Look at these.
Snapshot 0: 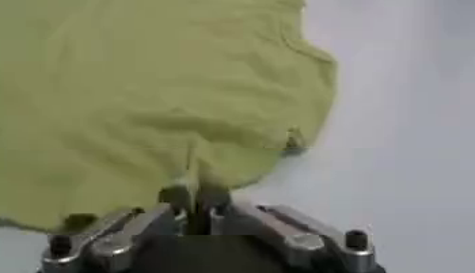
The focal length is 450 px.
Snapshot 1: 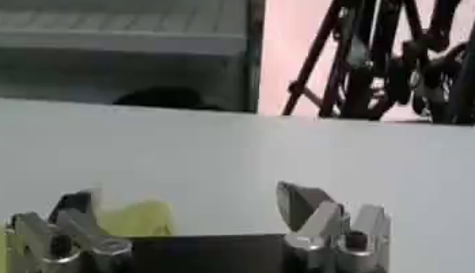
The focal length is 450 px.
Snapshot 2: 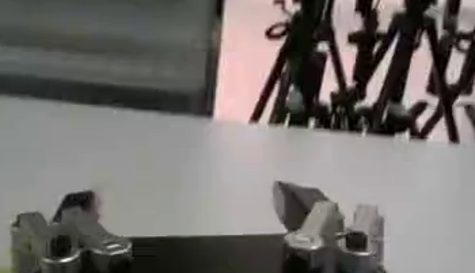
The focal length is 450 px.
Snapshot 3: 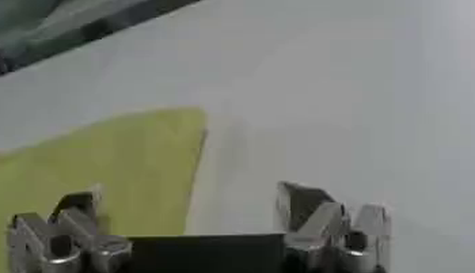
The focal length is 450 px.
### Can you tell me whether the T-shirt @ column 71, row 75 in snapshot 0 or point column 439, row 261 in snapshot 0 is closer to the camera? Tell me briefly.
Point column 439, row 261 in snapshot 0 is closer to the camera.

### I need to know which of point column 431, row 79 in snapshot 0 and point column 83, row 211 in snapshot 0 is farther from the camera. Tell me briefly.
Point column 431, row 79 in snapshot 0.

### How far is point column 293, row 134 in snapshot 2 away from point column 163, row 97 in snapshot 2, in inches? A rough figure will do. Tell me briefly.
Best guess: 33 inches.

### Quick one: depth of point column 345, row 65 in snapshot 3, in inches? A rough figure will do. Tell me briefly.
About 12 inches.

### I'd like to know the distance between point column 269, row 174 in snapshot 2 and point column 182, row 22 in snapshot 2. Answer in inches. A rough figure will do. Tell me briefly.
roughly 38 inches

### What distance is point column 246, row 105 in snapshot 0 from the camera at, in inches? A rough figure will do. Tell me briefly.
12 inches.

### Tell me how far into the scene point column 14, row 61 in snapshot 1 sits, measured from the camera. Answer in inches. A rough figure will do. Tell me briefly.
Close to 48 inches.

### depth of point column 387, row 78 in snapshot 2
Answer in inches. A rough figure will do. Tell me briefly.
47 inches, roughly.

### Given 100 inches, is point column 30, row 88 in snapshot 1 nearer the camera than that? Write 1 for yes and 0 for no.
1

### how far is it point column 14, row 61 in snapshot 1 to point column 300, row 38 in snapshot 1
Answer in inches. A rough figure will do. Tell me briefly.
Looks like 32 inches.

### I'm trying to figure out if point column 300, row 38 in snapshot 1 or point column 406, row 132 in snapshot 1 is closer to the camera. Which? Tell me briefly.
Point column 406, row 132 in snapshot 1 is nearer.

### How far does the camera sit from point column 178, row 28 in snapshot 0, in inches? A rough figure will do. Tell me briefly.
About 16 inches.

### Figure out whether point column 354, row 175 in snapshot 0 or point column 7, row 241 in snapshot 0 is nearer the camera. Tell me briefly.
Closer: point column 7, row 241 in snapshot 0

